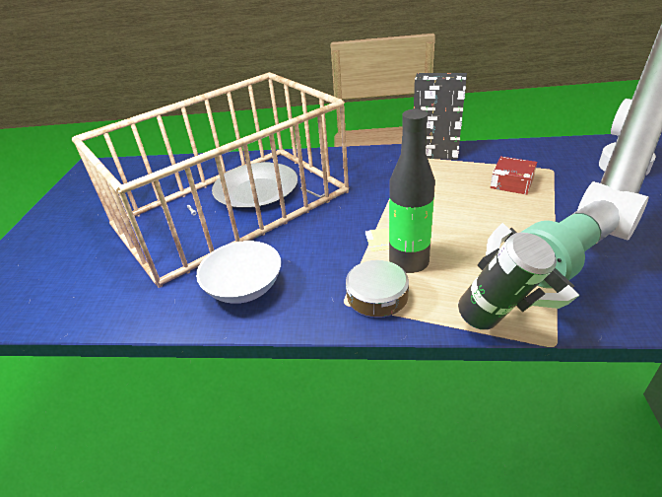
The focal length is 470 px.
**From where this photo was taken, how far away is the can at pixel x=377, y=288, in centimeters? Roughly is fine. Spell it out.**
sixty-two centimetres

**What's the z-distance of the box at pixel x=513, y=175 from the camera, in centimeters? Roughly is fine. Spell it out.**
eighty-one centimetres

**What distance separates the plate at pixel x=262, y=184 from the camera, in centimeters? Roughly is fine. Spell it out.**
ninety-one centimetres

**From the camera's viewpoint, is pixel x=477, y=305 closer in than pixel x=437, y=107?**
yep

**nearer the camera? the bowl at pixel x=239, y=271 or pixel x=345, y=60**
the bowl at pixel x=239, y=271

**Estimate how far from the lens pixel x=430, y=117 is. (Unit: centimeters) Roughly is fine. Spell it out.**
ninety centimetres

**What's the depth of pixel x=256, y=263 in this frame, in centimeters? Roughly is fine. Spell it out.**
seventy-one centimetres

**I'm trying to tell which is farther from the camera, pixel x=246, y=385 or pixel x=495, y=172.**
pixel x=246, y=385

